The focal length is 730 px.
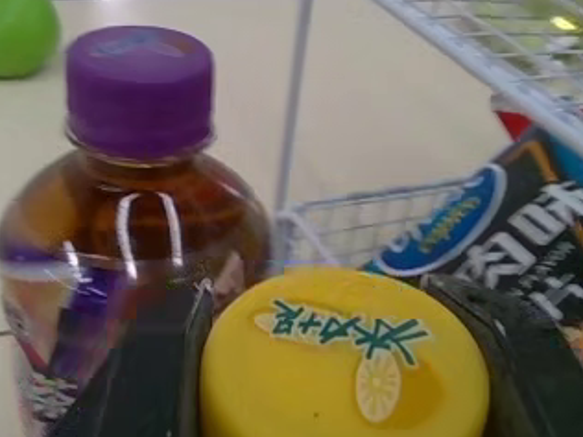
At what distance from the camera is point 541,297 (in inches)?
7.57

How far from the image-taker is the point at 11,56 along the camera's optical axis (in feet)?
1.49

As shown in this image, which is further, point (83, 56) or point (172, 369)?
point (83, 56)

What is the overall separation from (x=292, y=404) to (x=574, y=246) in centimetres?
14.4

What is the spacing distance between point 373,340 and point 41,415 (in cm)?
10.6

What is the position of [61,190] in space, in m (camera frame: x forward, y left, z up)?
(0.141, 0.045, 0.006)

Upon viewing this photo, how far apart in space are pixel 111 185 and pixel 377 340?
0.249 ft

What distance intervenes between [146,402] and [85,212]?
7.8 centimetres

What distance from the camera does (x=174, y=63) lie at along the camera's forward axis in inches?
5.01

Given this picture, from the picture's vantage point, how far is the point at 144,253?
13.6 cm

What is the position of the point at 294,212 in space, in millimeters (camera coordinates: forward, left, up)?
(284, -1, 2)

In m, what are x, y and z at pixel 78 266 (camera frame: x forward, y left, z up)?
(0.135, 0.040, -0.009)

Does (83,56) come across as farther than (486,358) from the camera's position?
Yes

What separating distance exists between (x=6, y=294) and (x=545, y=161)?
15.5 cm

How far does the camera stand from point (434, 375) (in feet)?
0.24

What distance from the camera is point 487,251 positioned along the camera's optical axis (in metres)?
0.21

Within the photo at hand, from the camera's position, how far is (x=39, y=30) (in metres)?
0.46

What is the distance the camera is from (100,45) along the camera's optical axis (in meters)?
0.13

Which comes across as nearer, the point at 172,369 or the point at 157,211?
the point at 172,369

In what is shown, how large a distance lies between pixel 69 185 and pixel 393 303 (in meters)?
0.08

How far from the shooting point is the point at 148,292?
0.444 feet
